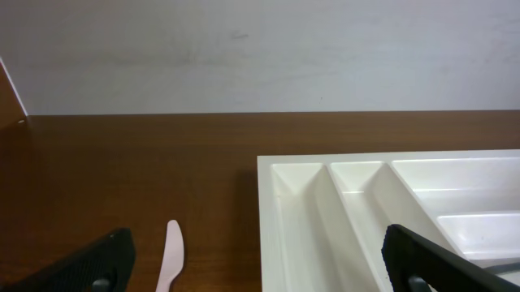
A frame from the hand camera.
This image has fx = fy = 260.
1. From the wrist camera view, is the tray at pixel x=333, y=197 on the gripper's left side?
no
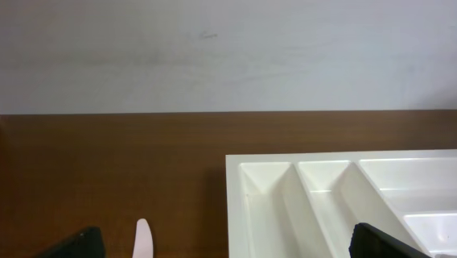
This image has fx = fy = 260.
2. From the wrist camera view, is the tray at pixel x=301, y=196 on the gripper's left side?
no
